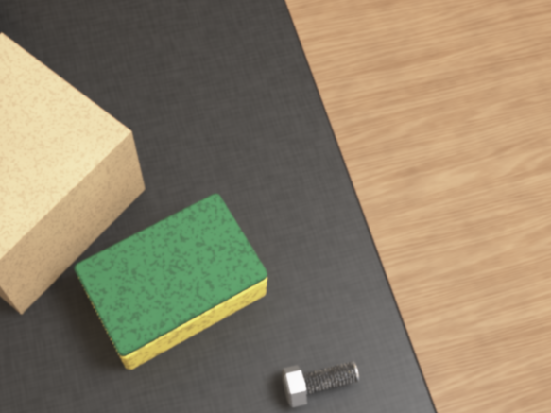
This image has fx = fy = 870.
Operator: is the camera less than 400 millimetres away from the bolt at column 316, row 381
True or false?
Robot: False.
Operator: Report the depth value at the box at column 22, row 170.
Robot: Roughly 451 millimetres.
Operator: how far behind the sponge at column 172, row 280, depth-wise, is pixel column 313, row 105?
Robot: About 87 millimetres further away.
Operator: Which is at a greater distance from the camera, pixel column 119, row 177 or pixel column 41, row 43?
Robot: pixel column 41, row 43
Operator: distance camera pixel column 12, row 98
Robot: Pixel column 12, row 98 sits about 468 millimetres away.
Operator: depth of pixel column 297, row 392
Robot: 463 millimetres.
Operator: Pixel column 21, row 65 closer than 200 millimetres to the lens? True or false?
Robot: False.
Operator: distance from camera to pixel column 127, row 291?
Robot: About 467 millimetres.
